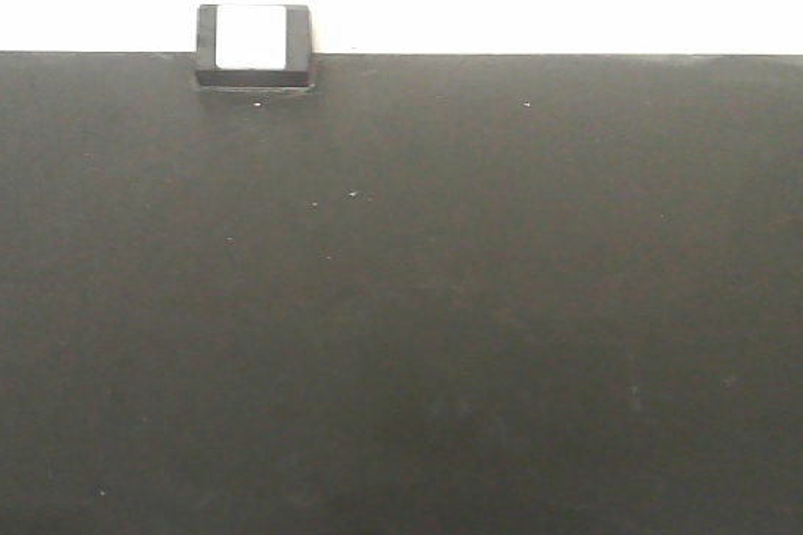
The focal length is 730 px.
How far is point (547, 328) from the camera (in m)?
0.69
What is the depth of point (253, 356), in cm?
66.4
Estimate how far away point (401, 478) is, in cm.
58.6
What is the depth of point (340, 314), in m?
0.70
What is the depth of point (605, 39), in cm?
101.8
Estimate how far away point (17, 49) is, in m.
1.01
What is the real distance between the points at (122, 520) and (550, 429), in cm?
35.3
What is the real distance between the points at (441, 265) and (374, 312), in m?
0.10
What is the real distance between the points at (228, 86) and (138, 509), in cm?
61.6
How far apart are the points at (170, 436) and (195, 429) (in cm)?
2.1
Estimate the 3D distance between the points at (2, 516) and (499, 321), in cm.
45.4
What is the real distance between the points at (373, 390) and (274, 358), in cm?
9.8
